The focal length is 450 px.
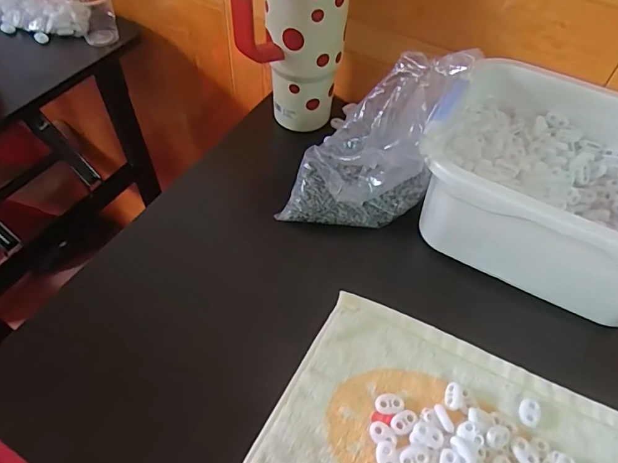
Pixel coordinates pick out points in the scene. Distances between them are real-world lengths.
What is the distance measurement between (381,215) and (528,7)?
0.24 metres

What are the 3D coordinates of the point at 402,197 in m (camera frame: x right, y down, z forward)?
(0.094, -0.034, 0.449)

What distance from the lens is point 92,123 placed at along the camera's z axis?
1050mm

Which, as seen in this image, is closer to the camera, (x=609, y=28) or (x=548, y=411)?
(x=548, y=411)

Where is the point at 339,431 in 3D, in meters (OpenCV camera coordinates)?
(0.023, 0.151, 0.338)

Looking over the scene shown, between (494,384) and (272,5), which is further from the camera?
(272,5)

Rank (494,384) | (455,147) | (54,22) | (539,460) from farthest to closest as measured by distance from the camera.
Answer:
(54,22)
(455,147)
(494,384)
(539,460)

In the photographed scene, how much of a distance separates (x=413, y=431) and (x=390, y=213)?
0.21 metres

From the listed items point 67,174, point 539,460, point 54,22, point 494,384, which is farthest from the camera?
point 67,174

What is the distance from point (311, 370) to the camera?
14.37 inches

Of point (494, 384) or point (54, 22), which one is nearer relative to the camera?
point (494, 384)

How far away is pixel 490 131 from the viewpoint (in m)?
0.43

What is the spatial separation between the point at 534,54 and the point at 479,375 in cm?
31.1

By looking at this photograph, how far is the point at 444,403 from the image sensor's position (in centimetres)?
35.0

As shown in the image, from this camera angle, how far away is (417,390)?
14.17 inches

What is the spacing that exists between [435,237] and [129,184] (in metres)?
0.62

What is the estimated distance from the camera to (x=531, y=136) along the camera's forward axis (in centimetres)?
43.9

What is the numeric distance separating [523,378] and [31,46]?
2.564 feet

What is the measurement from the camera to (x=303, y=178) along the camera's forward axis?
461 mm

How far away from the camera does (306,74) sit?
19.06 inches

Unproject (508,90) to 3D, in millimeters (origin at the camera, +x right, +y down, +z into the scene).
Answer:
(203, -143, 455)

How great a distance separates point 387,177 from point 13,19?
65.0 centimetres

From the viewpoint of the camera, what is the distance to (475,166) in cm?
38.2
